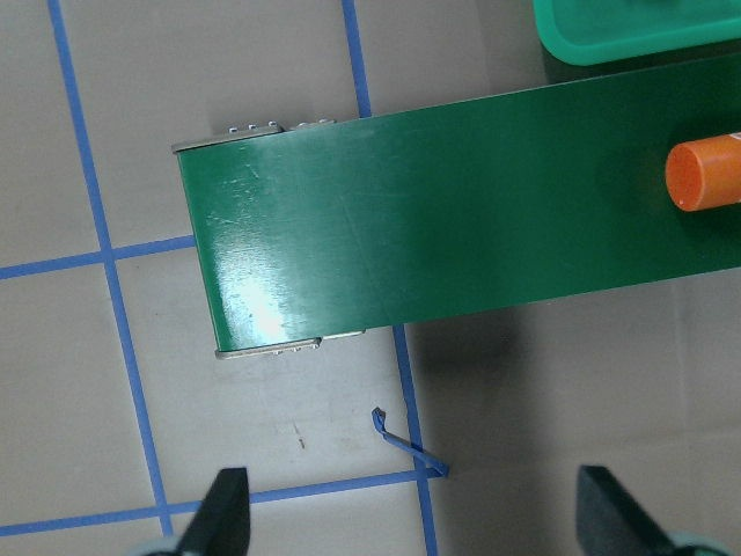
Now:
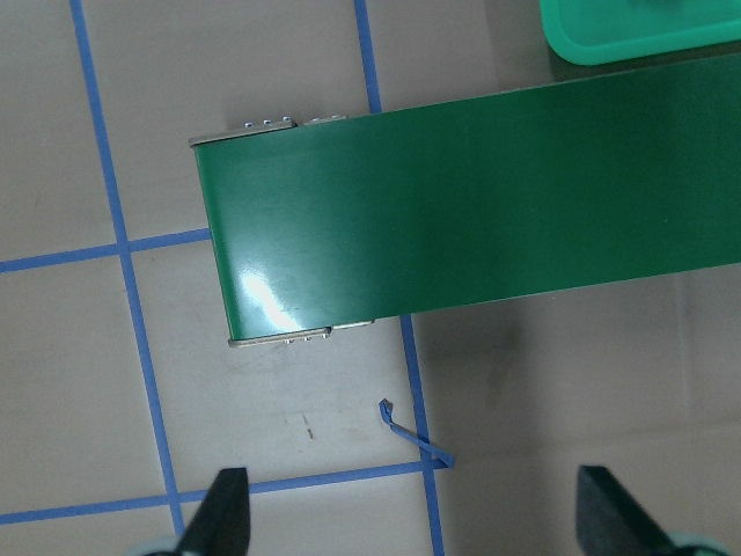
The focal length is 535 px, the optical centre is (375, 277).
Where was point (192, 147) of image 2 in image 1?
[175, 153]
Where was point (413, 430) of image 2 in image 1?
[407, 438]
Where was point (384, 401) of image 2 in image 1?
[377, 410]
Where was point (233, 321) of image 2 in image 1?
[220, 332]
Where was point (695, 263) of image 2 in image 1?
[693, 270]
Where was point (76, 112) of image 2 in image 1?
[57, 117]
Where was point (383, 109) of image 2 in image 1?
[373, 113]
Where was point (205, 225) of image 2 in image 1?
[190, 232]
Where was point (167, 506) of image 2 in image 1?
[157, 518]
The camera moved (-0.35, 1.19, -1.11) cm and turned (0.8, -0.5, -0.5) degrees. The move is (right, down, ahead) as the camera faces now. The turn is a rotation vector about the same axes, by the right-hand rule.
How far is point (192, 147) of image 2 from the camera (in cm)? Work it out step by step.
Same point in image 1: (175, 153)
Lens distortion: small
Without the rotation = (175, 153) rotated by (-0.8, 0.5, 0.5) degrees = (182, 160)
Parallax in y = 160 - 147 = 13 px
Pixels from centre = 160 - 277 = -117 px
Depth = (focal length * move down - pixels from centre * move ahead) / parallax = (535 * 1.19 - (-117) * (-1.11)) / 13 = (636.65 - 129.87) / 13 = 506.78 / 13 = 39.0 cm
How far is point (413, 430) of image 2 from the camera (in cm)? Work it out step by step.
Same point in image 1: (407, 438)
Lens distortion: small
Without the rotation = (407, 438) rotated by (-0.8, 0.5, 0.5) degrees = (410, 447)
Parallax in y = 447 - 430 = 17 px
Pixels from centre = 447 - 277 = 170 px
Depth = (focal length * move down - pixels from centre * move ahead) / parallax = (535 * 1.19 - 170 * (-1.11)) / 17 = (636.65 - (-188.7)) / 17 = 825.35 / 17 = 48.6 cm
